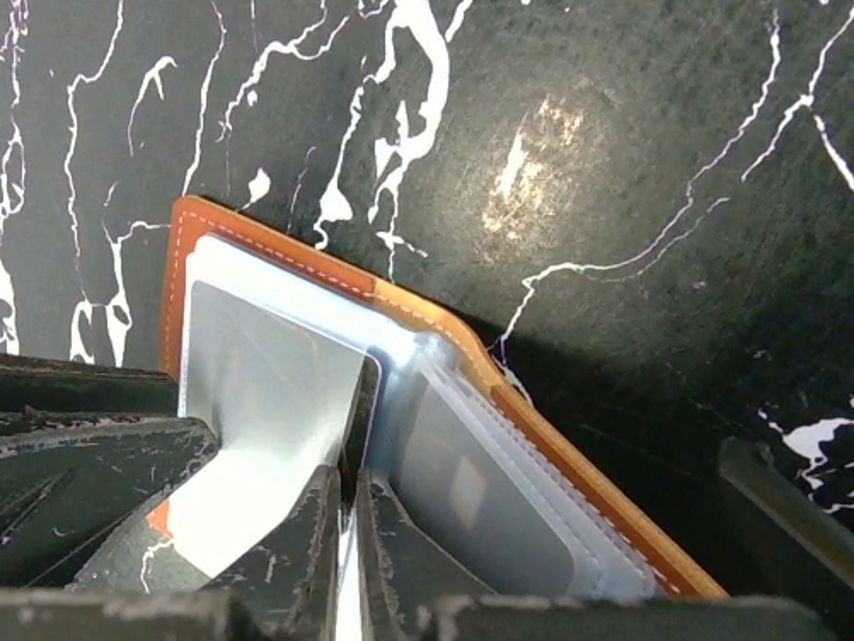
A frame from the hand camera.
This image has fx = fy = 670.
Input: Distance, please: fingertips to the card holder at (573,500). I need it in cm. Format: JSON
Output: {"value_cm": 6.1}
